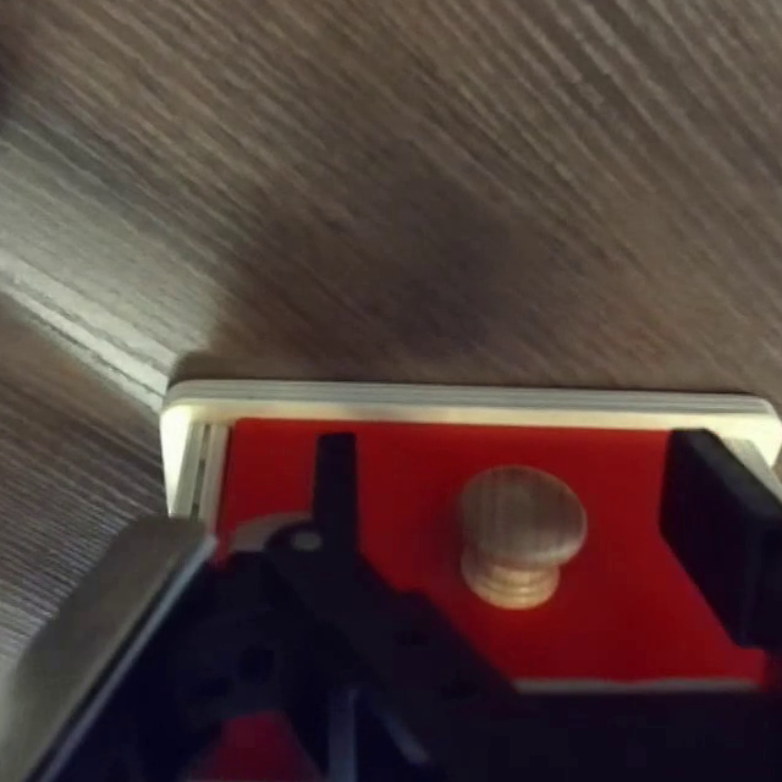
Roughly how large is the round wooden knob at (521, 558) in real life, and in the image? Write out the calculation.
Actual span: about 3.0 cm
Edge pixels: (521, 466), (521, 610)
Apparent span = 610 - 466 = 144 px
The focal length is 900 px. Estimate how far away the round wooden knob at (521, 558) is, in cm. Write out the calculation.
Depth = focal length * actual span / apparent span = 900 * 3.0 / 144 = 18.8 cm
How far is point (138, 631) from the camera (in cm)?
9.9
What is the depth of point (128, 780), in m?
0.093
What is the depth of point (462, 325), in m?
0.210
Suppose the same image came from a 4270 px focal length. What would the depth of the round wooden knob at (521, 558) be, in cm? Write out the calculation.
Depth = focal length * actual span / apparent span = 4270 * 3.0 / 144 = 89.0 cm
